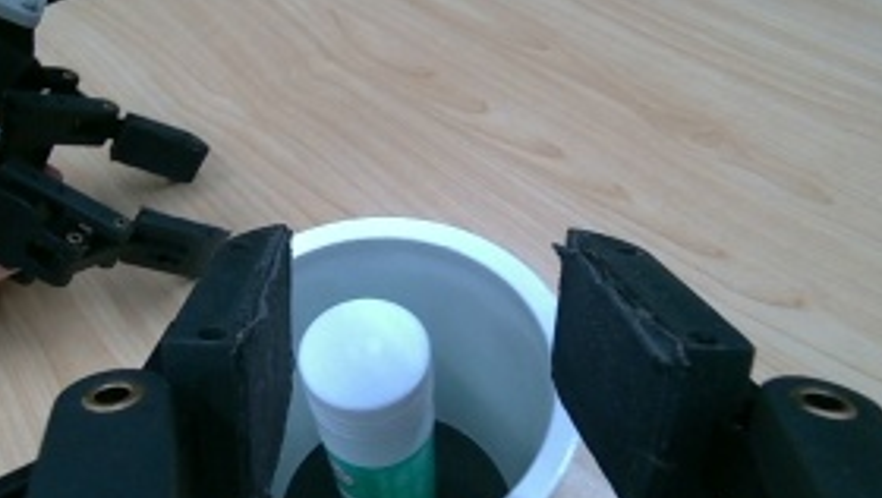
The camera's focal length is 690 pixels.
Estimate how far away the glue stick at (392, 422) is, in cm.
14.0
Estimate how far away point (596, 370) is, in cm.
9.0
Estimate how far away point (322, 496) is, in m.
0.19
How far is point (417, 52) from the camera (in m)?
0.39
